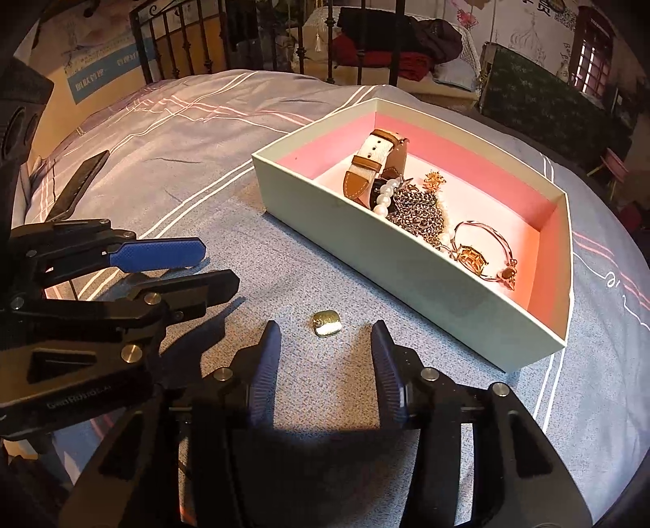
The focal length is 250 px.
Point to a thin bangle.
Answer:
(483,232)

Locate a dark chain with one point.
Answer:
[418,213]

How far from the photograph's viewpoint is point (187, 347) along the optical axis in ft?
0.381

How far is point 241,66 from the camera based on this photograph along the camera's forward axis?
0.909 m

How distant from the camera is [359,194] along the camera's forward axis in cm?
14.0

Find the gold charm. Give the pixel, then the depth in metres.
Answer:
[327, 323], 0.127 metres

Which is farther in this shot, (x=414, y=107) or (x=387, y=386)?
(x=414, y=107)

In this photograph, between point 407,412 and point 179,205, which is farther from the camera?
point 179,205

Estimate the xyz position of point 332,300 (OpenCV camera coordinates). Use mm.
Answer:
(5, 21, 136)

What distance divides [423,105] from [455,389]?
0.426 m

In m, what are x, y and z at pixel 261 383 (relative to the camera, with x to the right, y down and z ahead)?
(-0.021, 0.041, 0.076)

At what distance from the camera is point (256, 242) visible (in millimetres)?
160

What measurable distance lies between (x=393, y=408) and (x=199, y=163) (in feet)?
0.915

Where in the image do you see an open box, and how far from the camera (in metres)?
(365, 259), 0.132 metres

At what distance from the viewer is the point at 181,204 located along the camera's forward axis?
0.195 meters

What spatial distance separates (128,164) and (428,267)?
0.376 meters

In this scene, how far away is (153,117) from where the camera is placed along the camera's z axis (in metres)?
0.362

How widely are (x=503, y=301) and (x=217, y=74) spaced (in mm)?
729

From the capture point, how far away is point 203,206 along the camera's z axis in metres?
0.193

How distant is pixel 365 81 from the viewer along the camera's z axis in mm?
1071

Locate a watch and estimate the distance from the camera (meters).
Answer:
(374, 162), 0.133 meters

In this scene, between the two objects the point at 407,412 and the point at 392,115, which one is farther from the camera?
the point at 392,115
